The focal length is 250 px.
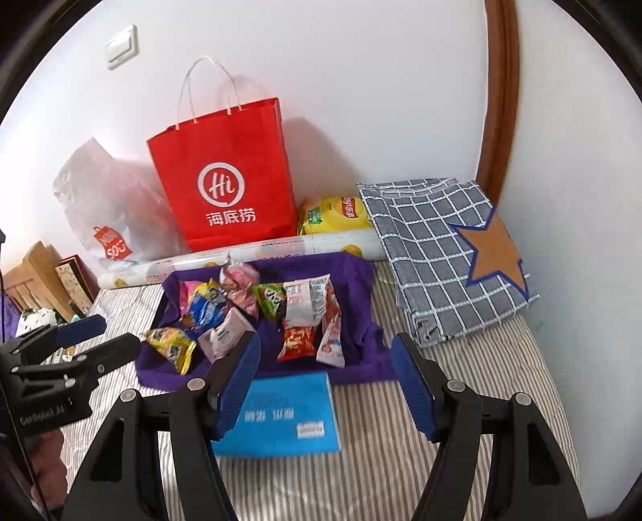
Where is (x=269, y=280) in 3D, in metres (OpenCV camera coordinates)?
(-0.095, 0.013, 0.409)

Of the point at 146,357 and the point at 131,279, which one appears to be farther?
the point at 131,279

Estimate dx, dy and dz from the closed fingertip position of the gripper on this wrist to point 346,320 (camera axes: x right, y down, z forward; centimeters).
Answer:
(2.8, 3.0, 20.8)

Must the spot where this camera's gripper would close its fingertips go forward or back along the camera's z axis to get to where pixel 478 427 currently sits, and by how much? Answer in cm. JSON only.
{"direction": "back", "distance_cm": 7.8}

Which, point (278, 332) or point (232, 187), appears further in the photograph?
point (232, 187)

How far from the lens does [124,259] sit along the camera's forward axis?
1.302ft

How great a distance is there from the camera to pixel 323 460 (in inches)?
8.64

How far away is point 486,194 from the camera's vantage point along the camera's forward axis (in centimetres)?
50.3

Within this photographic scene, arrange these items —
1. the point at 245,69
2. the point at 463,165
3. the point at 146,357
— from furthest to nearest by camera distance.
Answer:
the point at 463,165
the point at 245,69
the point at 146,357

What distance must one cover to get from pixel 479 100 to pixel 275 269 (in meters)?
0.573

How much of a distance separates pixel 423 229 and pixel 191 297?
395mm

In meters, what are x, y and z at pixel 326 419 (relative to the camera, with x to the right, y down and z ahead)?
(0.000, 0.140, 0.207)

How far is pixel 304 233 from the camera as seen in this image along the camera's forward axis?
45.7 cm

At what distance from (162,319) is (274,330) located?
19.8 cm

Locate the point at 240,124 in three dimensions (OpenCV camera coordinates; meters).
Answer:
(-0.123, -0.214, 0.296)

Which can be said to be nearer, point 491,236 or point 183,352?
point 183,352

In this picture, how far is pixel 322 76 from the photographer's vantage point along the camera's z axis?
1.150ft

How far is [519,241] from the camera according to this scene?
438 millimetres

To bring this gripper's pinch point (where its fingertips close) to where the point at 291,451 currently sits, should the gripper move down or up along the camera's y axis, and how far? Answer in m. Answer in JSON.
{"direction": "down", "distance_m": 0.130}

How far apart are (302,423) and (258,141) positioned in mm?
364

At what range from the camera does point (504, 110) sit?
1.134 ft

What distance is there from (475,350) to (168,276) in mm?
524

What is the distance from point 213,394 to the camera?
0.226 ft

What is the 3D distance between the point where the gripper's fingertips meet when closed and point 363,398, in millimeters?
190

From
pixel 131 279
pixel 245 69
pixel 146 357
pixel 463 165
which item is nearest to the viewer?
pixel 146 357

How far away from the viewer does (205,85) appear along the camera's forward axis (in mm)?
327

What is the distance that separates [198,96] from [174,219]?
26.2 centimetres
